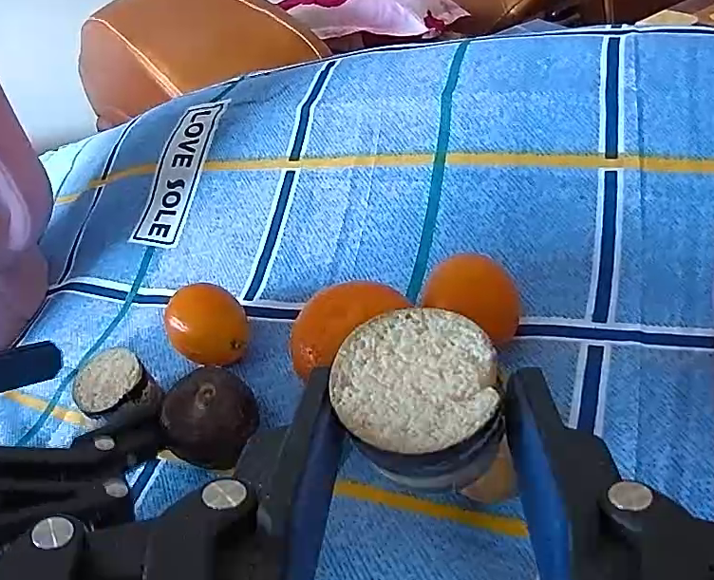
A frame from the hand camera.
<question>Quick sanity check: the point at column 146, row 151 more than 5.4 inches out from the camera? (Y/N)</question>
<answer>Y</answer>
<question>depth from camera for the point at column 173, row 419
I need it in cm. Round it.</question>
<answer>approx. 20 centimeters</answer>
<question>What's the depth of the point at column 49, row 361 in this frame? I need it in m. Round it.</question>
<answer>approx. 0.25 meters</answer>
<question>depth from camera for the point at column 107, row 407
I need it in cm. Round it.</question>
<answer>approx. 20 centimeters</answer>
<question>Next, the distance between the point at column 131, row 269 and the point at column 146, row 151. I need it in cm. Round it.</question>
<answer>approx. 8 centimeters</answer>
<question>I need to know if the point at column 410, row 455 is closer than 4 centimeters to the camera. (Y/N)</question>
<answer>N</answer>
